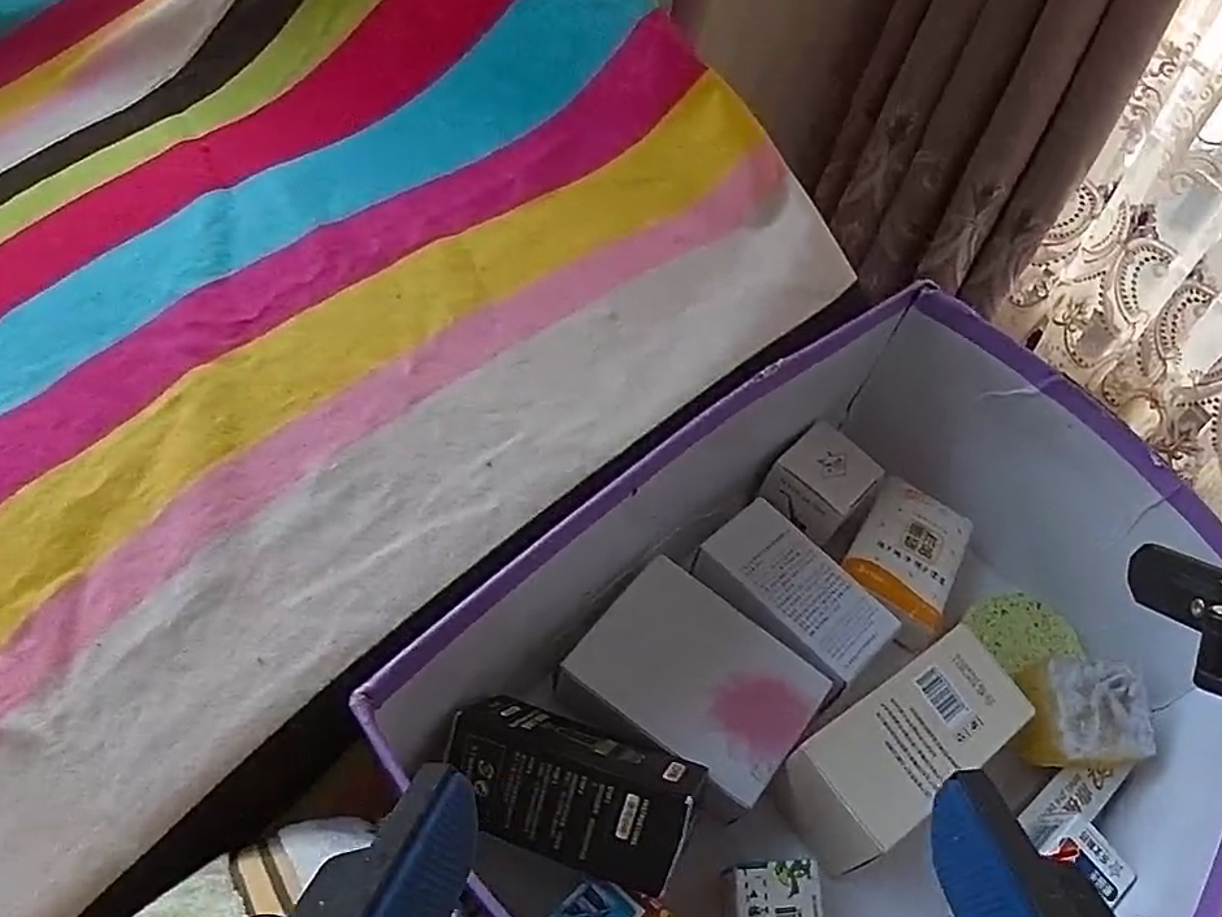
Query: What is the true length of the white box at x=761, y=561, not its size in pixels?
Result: Probably 8.2 centimeters.
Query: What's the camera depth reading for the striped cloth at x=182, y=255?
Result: Maybe 25.9 centimeters.
